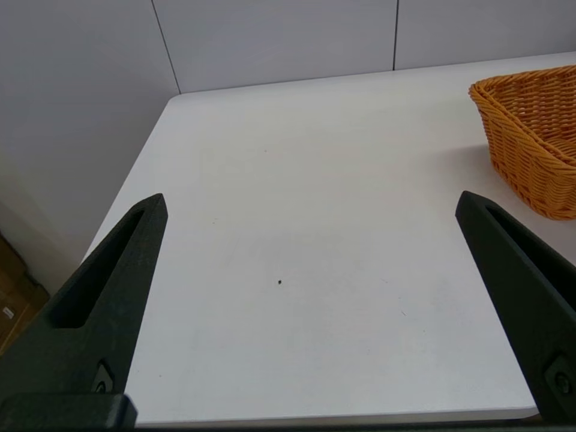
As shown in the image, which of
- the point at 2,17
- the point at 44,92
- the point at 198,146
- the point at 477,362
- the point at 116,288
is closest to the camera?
the point at 116,288

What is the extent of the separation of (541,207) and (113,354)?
0.418 metres

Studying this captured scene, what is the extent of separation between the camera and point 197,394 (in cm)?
29.5

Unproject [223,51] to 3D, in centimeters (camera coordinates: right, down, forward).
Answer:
(-11.1, -28.1, 66.4)

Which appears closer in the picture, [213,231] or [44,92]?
[213,231]

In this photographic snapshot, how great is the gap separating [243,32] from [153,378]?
551 mm

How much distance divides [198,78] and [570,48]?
0.654 m

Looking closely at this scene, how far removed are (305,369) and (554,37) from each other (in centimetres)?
70.7

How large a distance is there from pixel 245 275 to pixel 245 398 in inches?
4.71

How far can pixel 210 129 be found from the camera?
0.599 m

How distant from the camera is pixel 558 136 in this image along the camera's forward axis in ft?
1.599

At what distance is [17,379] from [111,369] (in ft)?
0.058

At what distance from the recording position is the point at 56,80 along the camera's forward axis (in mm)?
698

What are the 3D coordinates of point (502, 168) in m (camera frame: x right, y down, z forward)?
(0.239, -0.052, 0.429)

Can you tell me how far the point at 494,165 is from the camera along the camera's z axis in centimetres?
45.2

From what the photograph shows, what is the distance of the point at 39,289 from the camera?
114.3 centimetres

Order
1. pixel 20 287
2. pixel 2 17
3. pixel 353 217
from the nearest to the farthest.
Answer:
pixel 353 217 < pixel 2 17 < pixel 20 287

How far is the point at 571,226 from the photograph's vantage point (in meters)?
0.380

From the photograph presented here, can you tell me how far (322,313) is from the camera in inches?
13.29

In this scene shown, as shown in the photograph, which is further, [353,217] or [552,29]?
[552,29]

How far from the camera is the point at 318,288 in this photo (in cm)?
35.7

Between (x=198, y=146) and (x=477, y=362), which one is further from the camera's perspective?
(x=198, y=146)

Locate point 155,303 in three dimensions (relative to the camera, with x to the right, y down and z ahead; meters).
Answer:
(-0.126, 0.083, 0.364)
